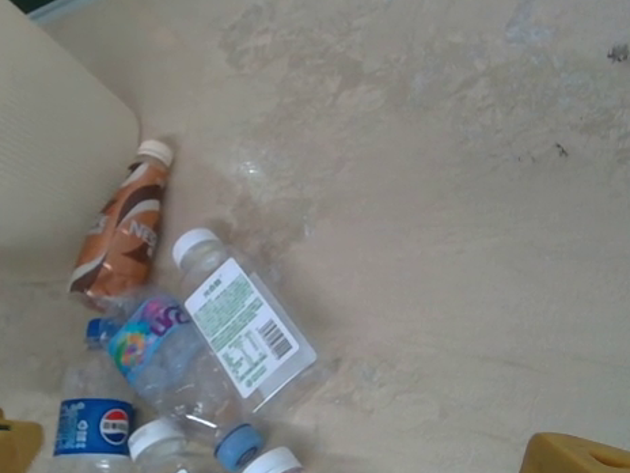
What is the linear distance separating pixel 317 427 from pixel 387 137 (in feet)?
0.724

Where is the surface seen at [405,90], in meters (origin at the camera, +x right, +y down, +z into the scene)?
(0.069, -0.113, 0.429)

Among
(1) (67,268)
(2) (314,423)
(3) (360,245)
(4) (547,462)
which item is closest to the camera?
(4) (547,462)

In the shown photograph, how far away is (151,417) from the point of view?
1.383 ft

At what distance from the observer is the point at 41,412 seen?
1.579ft

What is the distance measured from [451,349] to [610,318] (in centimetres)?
8.9

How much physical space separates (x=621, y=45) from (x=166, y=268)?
1.239 feet

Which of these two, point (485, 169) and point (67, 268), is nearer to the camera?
point (485, 169)

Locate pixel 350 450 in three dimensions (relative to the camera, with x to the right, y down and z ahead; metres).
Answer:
(0.024, 0.141, 0.348)

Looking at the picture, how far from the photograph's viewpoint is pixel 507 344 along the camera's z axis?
332mm

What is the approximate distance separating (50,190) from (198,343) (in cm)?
18.7

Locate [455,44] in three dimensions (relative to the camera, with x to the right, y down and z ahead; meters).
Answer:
(0.106, -0.145, 0.423)

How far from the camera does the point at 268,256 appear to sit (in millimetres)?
430

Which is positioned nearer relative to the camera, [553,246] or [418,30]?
[553,246]

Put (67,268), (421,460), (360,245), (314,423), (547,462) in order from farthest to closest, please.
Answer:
(67,268)
(360,245)
(314,423)
(421,460)
(547,462)

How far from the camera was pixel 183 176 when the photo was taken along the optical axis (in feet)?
1.655

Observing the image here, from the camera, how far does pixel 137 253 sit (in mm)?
448

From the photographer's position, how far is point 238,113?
0.501 meters

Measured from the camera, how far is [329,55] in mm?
476

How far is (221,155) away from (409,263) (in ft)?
0.690

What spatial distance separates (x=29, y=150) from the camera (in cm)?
40.9

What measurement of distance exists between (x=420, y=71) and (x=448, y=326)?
201 millimetres
